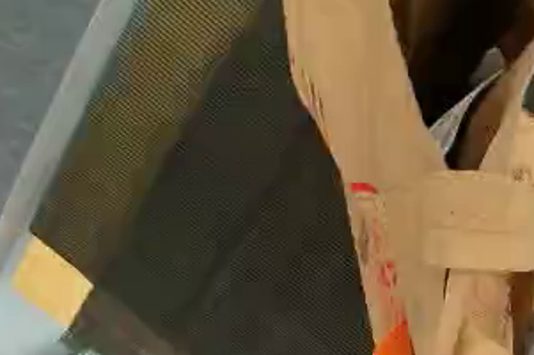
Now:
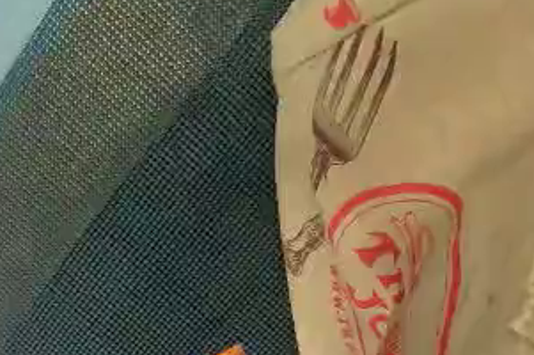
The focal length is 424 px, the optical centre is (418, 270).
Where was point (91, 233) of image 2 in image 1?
[179, 143]
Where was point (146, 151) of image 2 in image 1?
[210, 82]
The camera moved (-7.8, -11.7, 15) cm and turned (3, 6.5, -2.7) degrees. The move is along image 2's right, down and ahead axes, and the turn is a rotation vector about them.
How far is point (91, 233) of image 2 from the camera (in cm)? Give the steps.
In image 1: (179, 143)
Lens distortion: small
Without the rotation = (179, 143) rotated by (-3, -6.5, 2.7) degrees = (122, 146)
Shift in y = 146 - 233 = -87 px
Pixels from centre = 146 - 270 = -124 px
Depth = (focal length * move down - pixels from centre * move ahead) / shift = (424 * (-11.7) - (-124) * 15) / (-87) = (-4960.8 - (-1860)) / (-87) = -3100.8 / (-87) = 35.6 cm
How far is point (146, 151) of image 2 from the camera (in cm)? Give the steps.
In image 1: (210, 82)
Lens distortion: small
Without the rotation = (210, 82) rotated by (-3, -6.5, 2.7) degrees = (162, 86)
Shift in y = 86 - 151 = -65 px
Pixels from centre = 86 - 270 = -184 px
Depth = (focal length * move down - pixels from centre * move ahead) / shift = (424 * (-11.7) - (-184) * 15) / (-65) = (-4960.8 - (-2760)) / (-65) = -2200.8 / (-65) = 33.9 cm
